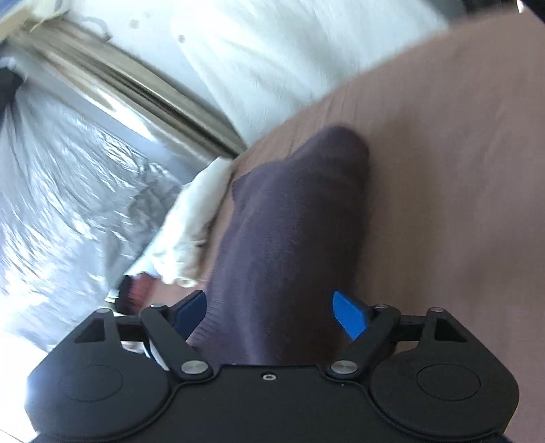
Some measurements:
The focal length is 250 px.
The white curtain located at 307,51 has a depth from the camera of 59.3 cm.
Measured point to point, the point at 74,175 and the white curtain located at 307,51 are 117.2 cm apart.
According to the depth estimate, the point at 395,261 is 20.1 cm from the camera.
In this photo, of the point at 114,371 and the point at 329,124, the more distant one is the point at 329,124.
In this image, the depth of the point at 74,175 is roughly 97.4 cm.
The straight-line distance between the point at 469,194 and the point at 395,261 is 9.3 cm.
